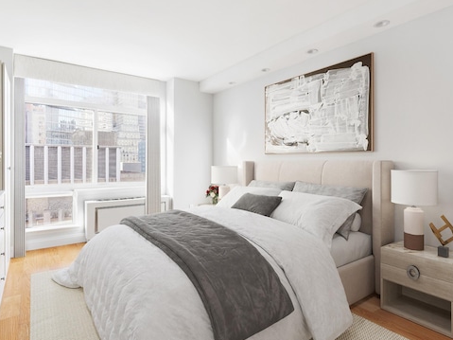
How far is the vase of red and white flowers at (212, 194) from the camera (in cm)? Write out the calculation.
Edge pixels: (212, 184), (212, 204)
Physical size ≈ 30.2 cm
Size in pixels = 204 - 184 = 20 px
Focal length ≈ 290 px
Depth = focal length · physical size / size in pixels = 290 · 30.2 / 20 = 437.9 cm
